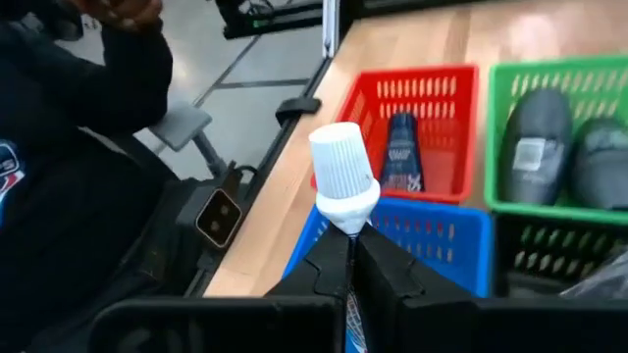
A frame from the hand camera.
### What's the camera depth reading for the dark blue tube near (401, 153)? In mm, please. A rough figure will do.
280 mm

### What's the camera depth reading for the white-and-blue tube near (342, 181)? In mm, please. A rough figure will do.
90 mm

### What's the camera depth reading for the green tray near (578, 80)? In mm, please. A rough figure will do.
251 mm

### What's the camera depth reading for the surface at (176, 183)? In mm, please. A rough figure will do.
682 mm

